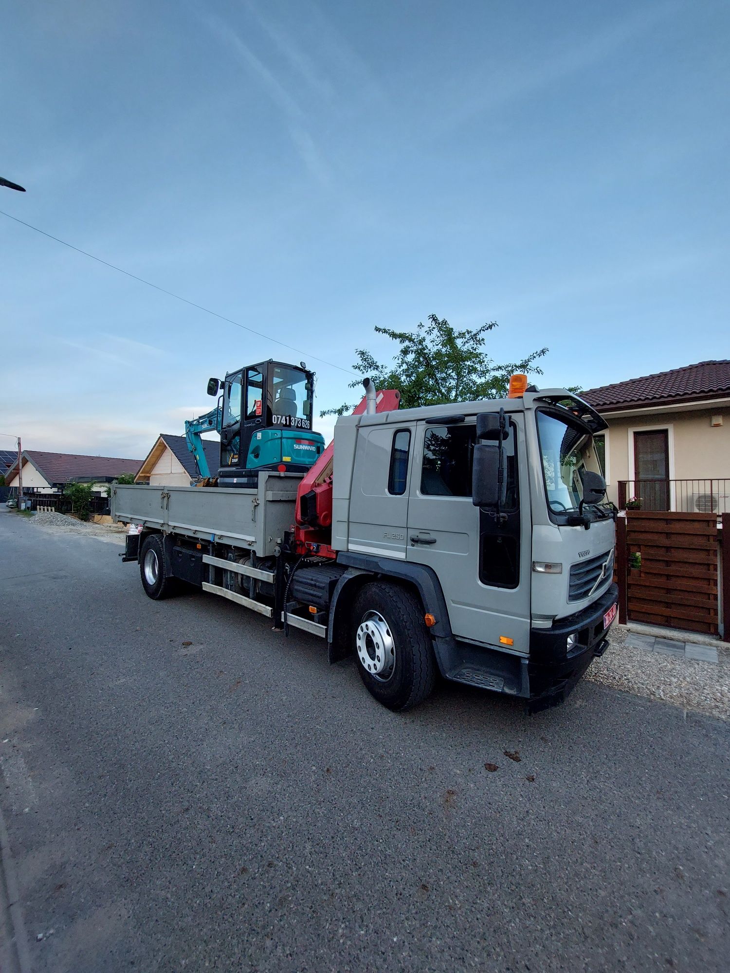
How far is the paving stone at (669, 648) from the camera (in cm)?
512.9
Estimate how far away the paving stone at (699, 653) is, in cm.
495.3
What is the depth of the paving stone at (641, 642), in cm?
535.2
